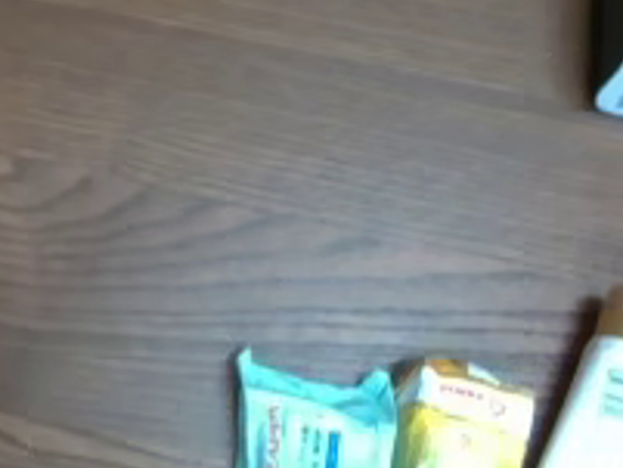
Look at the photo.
pixel (435, 351) depth from viewpoint: 0.515 m.
more distant of pixel (13, 460) / pixel (528, 206): Pixel (528, 206).
pixel (612, 438) depth value: 0.487 m.
estimated 3D distance, pixel (305, 450) to pixel (435, 351): 0.088 m.
